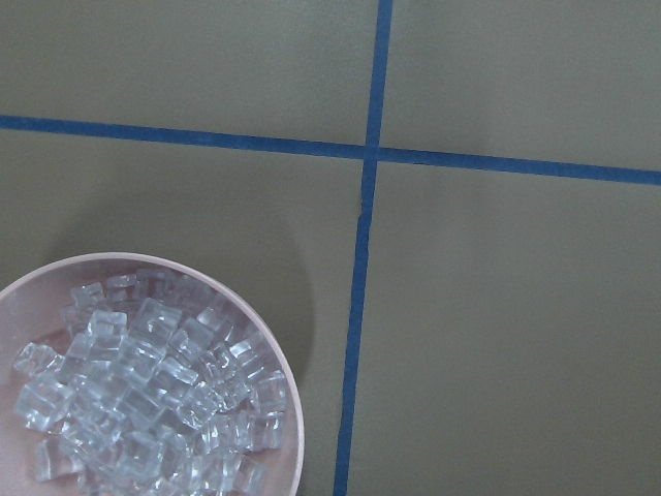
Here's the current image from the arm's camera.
Query: At what distance from the camera does the spot at (386, 95) appear?
[A] 0.921 m [B] 0.564 m [C] 0.345 m
Result: [C] 0.345 m
Query: is the spot at (572, 399) closer than 0.2 m to the camera
[A] Yes [B] No
Result: [B] No
Query: Let me know whether the spot at (384, 470) is farther from the camera than 0.3 m.
[A] No [B] Yes
Result: [B] Yes
Query: Depth to the spot at (639, 395), please.
[A] 1.201 m [B] 0.355 m [C] 0.653 m
Result: [B] 0.355 m
Query: In this photo, does the spot at (492, 309) lie less than 0.7 m from the point the shot was taken from?
[A] No [B] Yes
Result: [B] Yes
Query: How much distance separates the camera from the spot at (327, 349)?
[A] 0.557 m [B] 0.354 m
Result: [B] 0.354 m
Query: Can you estimate how far the spot at (492, 309) is from the spot at (327, 349)?
[A] 0.125 m [B] 0.068 m
Result: [A] 0.125 m
